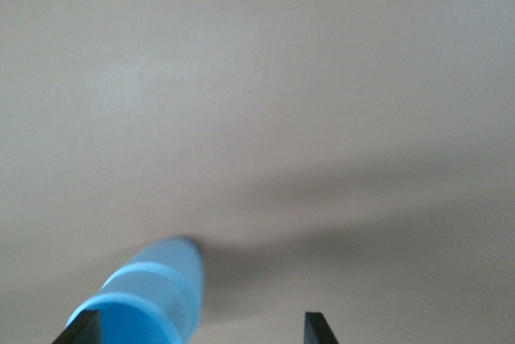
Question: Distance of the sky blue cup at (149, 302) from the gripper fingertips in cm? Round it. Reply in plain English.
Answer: The fingertips are 5cm from the sky blue cup at (149, 302).

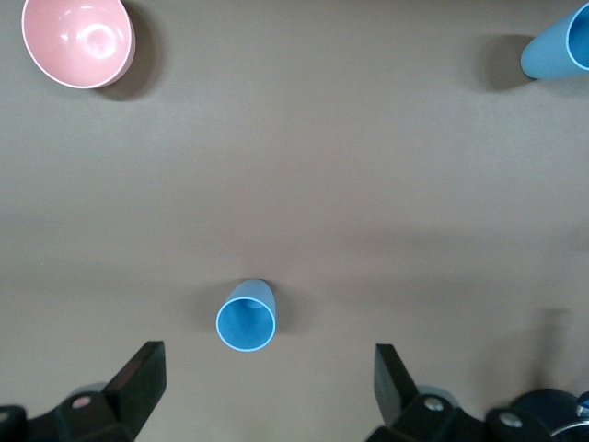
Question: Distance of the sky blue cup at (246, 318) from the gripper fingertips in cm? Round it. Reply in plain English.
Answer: The fingertips are 40cm from the sky blue cup at (246, 318).

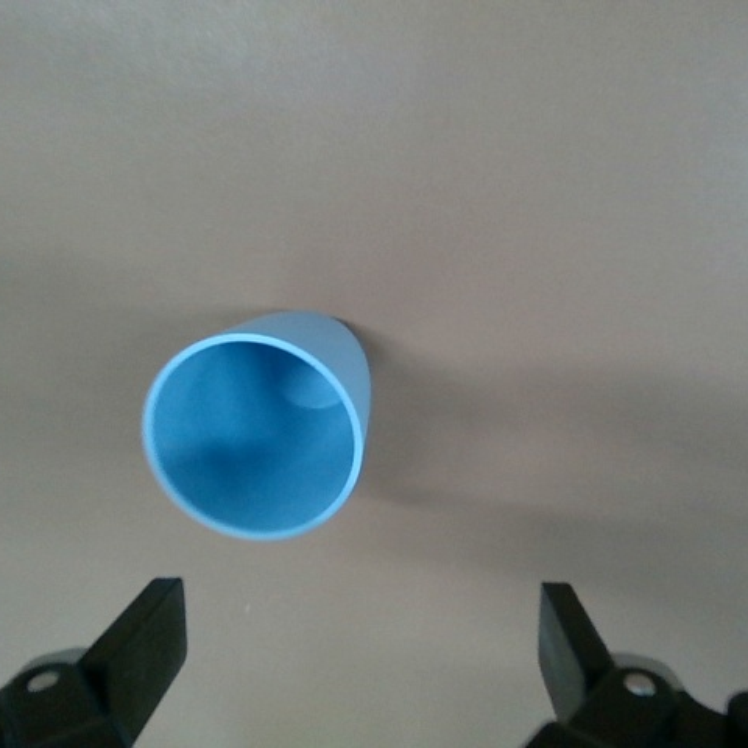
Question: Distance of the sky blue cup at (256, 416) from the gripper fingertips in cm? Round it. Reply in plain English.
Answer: The fingertips are 14cm from the sky blue cup at (256, 416).

